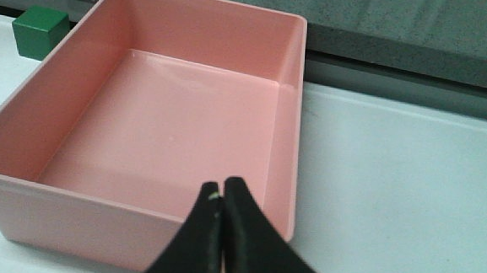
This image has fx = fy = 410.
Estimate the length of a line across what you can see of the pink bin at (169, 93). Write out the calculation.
True size ≈ 23.8 cm
Edge pixels: (10, 97), (296, 160)
Apparent size = √((296 - 10)² + (160 - 97)²) = 293 px
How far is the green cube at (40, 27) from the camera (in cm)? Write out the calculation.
True size ≈ 6.9 cm
Edge pixels: (18, 50), (56, 11)
Apparent size = √((56 - 18)² + (50 - 11)²) = 54 px
Distance from the camera = focal length · true size / apparent size = 410 · 6.9 / 54 = 52.4 cm
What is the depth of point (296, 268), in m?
0.07
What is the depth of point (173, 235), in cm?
28.9
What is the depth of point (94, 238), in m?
0.32
